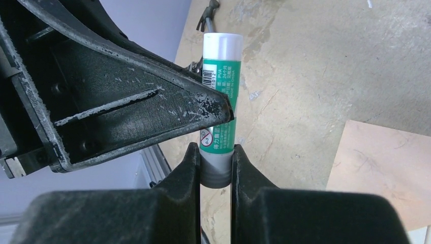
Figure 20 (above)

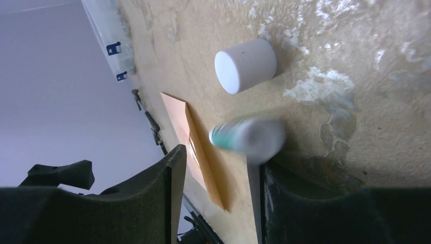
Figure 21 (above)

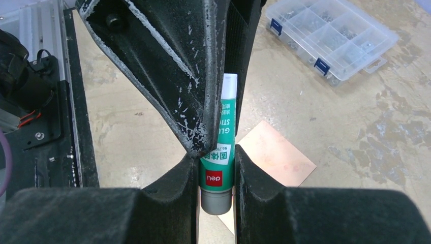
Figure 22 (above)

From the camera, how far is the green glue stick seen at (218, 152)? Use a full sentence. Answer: The depth of the green glue stick seen at (218, 152) is 109 millimeters.
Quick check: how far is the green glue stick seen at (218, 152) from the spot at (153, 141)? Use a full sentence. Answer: Going straight from the green glue stick seen at (218, 152) to the spot at (153, 141) covers 293 millimeters.
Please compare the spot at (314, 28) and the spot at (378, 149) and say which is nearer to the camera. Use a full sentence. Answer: Comparing the spot at (314, 28) with the spot at (378, 149), the nearer to the camera is the spot at (378, 149).
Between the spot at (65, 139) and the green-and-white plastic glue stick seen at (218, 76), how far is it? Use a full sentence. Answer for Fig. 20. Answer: distance from the green-and-white plastic glue stick seen at (218, 76) to the spot at (65, 139) is roughly 77 millimeters
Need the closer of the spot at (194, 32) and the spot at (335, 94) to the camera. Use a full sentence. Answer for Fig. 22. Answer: Between the spot at (335, 94) and the spot at (194, 32), the nearer to the camera turns out to be the spot at (194, 32).
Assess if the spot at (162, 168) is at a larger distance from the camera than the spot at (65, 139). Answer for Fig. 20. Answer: yes
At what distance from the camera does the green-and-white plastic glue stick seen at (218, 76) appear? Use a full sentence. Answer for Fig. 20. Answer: The depth at the green-and-white plastic glue stick seen at (218, 76) is 103 millimeters.
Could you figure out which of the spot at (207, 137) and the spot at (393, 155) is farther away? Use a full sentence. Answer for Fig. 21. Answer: As for the spot at (207, 137) and the spot at (393, 155), the farther away is the spot at (207, 137).
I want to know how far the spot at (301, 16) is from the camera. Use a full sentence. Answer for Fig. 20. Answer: The image puts the spot at (301, 16) at a depth of 261 millimeters.
